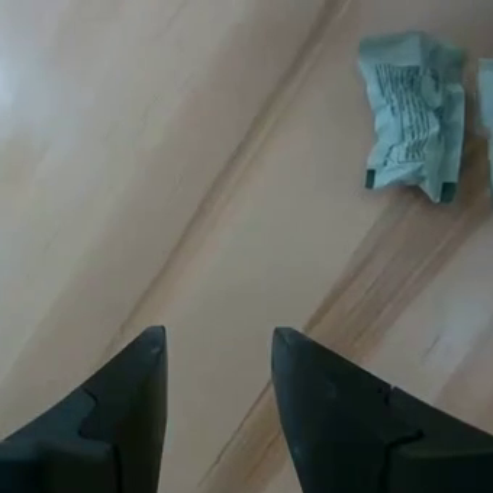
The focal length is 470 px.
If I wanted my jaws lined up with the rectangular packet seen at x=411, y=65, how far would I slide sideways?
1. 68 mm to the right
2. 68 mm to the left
1.
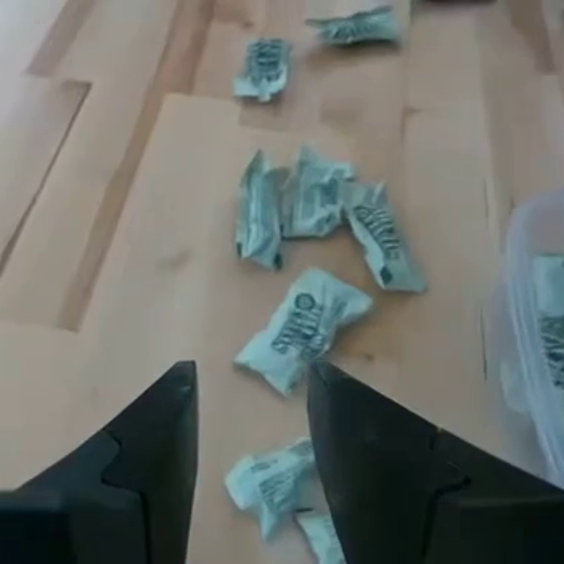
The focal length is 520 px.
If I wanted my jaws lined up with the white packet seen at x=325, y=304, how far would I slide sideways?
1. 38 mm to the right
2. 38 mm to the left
1.
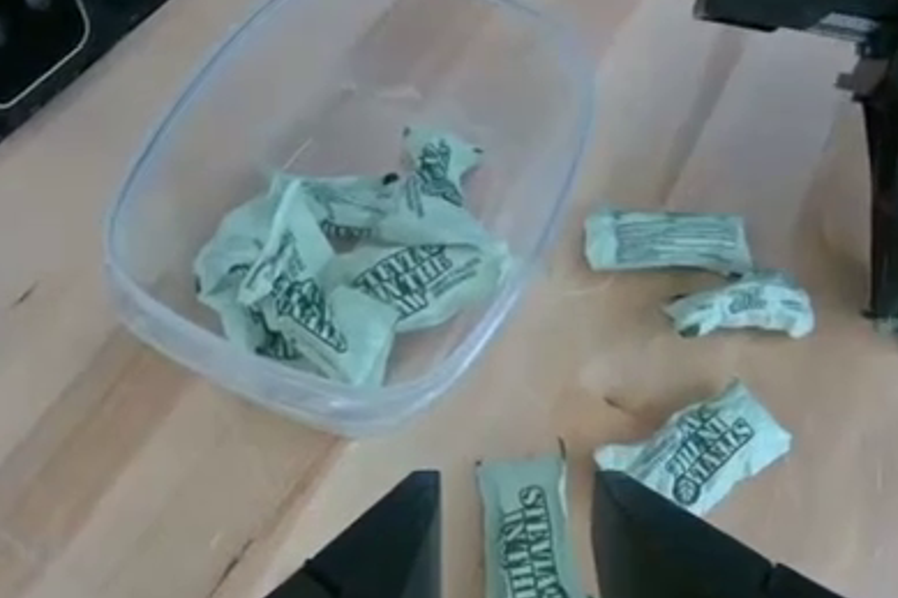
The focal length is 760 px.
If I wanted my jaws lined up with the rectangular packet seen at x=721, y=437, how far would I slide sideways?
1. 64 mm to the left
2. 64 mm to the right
2.
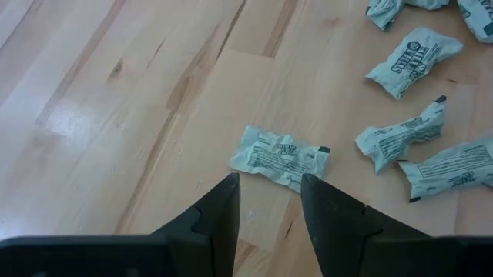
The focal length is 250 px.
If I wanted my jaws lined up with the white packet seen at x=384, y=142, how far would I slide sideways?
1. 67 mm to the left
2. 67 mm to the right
2.
